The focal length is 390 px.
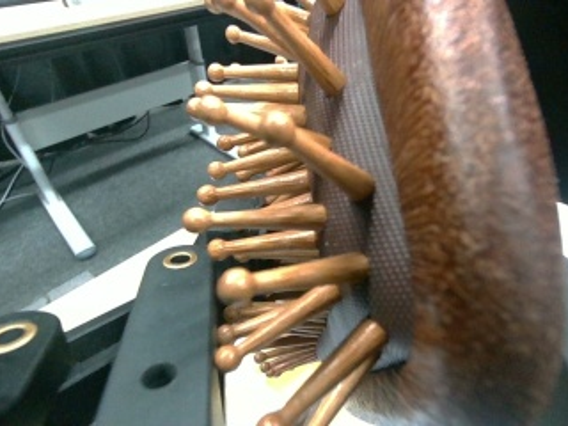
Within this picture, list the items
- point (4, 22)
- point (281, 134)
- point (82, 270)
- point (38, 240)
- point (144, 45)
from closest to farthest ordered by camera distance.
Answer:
point (281, 134), point (4, 22), point (82, 270), point (38, 240), point (144, 45)

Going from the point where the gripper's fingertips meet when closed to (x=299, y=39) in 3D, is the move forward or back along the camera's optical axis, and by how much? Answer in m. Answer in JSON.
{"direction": "back", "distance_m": 0.030}

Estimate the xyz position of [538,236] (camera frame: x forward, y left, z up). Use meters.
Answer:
(0.043, -0.030, -0.003)

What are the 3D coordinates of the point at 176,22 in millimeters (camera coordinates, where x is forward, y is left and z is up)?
(1026, 279, 499)

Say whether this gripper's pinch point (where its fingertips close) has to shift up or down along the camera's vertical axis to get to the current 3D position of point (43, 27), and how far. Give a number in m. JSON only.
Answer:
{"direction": "up", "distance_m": 0.411}

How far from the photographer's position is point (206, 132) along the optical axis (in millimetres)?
1901

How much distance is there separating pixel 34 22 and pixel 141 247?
74.1 cm

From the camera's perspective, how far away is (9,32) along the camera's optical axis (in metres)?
0.869

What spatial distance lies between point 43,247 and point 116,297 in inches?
46.65

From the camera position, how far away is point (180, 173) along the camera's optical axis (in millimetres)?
1752

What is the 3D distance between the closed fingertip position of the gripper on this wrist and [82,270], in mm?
1421

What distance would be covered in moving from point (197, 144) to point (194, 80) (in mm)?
327

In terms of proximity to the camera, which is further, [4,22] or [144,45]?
[144,45]

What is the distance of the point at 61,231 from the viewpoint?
56.84 inches

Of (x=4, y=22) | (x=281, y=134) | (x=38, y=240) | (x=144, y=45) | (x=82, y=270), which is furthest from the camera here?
(x=144, y=45)

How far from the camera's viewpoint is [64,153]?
1.903 m

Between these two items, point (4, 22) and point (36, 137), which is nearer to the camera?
point (4, 22)

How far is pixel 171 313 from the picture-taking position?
0.069m

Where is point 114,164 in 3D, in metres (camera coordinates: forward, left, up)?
(1.823, 0.772, 0.224)

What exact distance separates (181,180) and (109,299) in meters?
1.315

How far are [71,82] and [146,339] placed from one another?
1911mm

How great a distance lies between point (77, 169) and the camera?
1796 mm

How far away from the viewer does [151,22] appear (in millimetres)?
987

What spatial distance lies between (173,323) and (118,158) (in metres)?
1.961

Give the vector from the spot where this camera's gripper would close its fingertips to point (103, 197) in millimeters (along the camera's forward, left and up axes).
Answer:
(1525, 747, 57)

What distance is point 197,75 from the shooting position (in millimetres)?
1680
